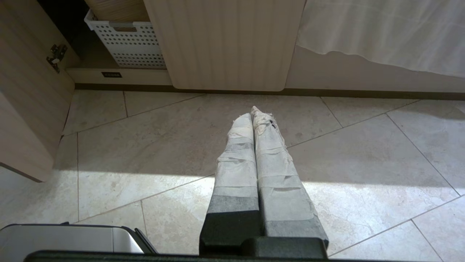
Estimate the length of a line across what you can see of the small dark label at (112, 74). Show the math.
Real size ~ 7.0 cm
Edges: (102, 74), (121, 75)
Size in the image = sqrt((121 - 102)**2 + (75 - 74)**2) = 19 px
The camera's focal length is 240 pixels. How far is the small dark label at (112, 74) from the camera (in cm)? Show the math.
Depth = focal length * real size / size in the image = 240 * 7.0 / 19 = 88.4 cm
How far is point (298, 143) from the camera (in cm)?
81.1
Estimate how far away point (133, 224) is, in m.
0.69
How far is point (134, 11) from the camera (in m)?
0.76
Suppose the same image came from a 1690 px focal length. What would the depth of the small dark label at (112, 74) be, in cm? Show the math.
Depth = focal length * real size / size in the image = 1690 * 7.0 / 19 = 622.6 cm
